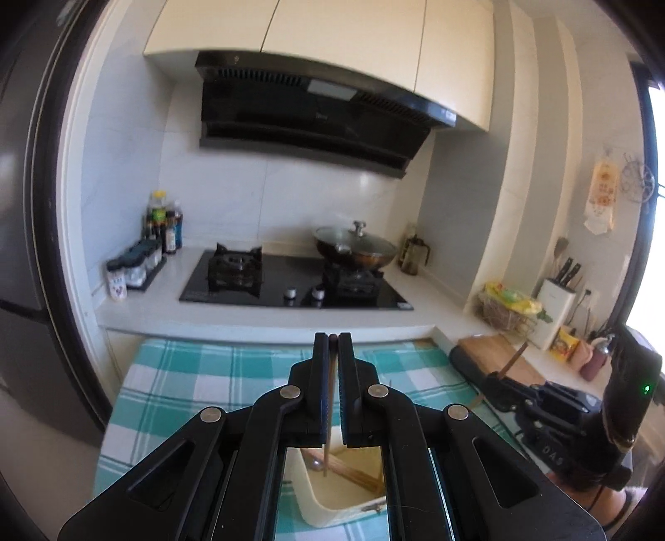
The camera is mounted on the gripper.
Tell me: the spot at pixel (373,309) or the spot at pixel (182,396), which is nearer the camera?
the spot at pixel (182,396)
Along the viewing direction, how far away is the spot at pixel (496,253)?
85.7 cm
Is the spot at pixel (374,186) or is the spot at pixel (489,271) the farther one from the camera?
the spot at pixel (374,186)
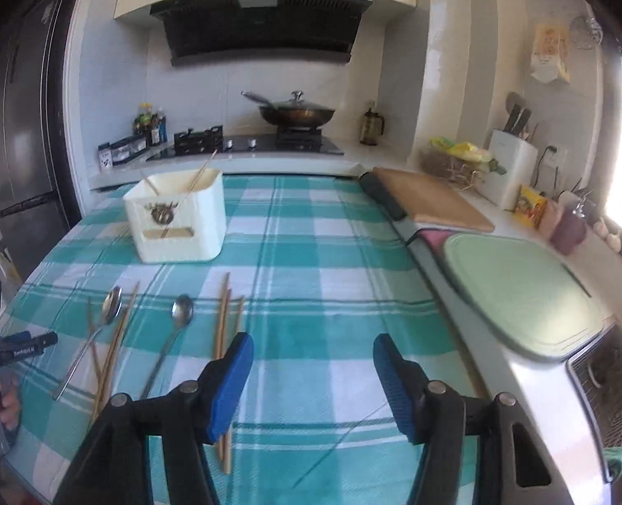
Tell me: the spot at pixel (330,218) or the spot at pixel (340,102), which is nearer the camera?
the spot at pixel (330,218)
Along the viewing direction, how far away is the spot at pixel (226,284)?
35.5 cm
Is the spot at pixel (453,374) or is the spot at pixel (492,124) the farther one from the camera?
the spot at pixel (492,124)
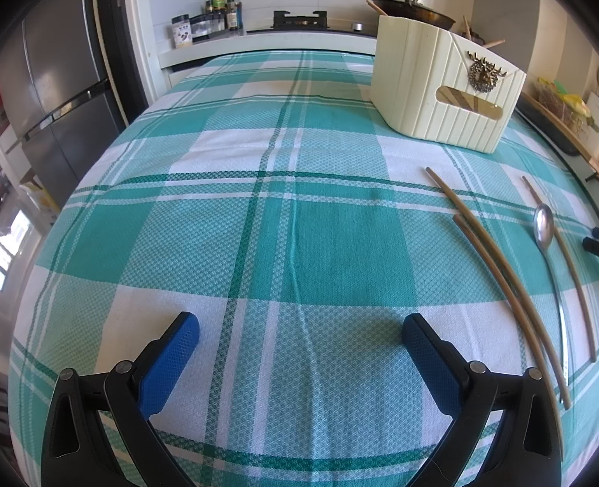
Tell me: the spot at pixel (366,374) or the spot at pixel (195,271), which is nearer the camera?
the spot at pixel (366,374)
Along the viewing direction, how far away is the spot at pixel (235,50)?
46.4 cm
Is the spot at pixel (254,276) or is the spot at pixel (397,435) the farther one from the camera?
the spot at pixel (254,276)
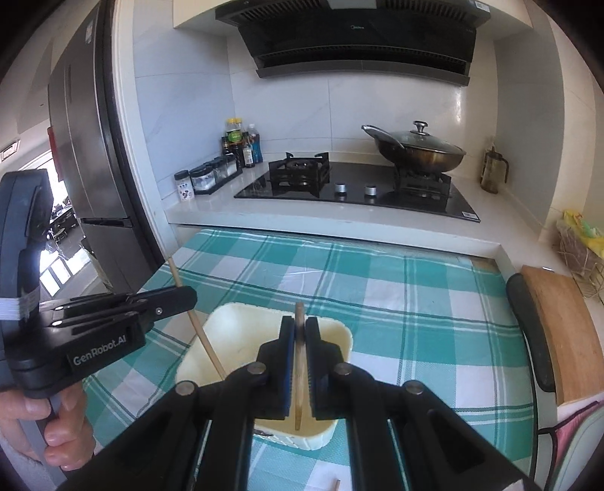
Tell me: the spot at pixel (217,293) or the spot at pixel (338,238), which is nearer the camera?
the spot at pixel (217,293)
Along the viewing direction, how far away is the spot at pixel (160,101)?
54.2 cm
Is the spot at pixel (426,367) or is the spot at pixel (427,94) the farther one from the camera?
the spot at pixel (427,94)
